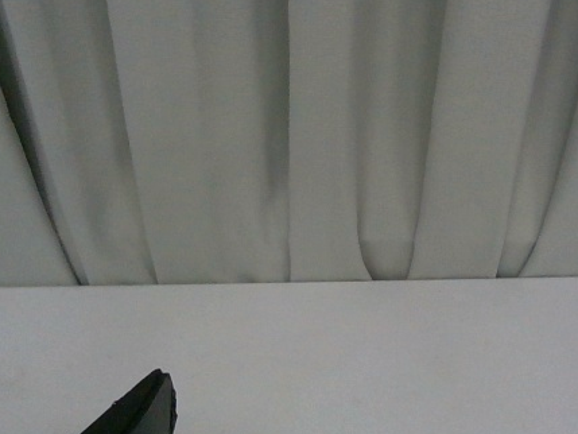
> What distance separates the point at 567,235 from the camera? [cm] A rough figure will do.
Maybe 52 centimeters.
> What's the as-the-crow-flies distance from the point at 151,309 to the point at 538,181? [cm] A rough figure will do.
Straight line: 40 centimeters.
> Estimate how far from the lens the point at 342,340 is. [cm] A rough figure will do.
It's roughly 50 centimeters from the lens.
> Please tell me the depth of the point at 108,54 as seen from the camera. [cm] A rough figure will do.
Approximately 46 centimeters.
> Report the depth difference of the point at 65,306 with respect to the point at 272,165. [cm] A rough figure will do.
That's about 8 centimeters.
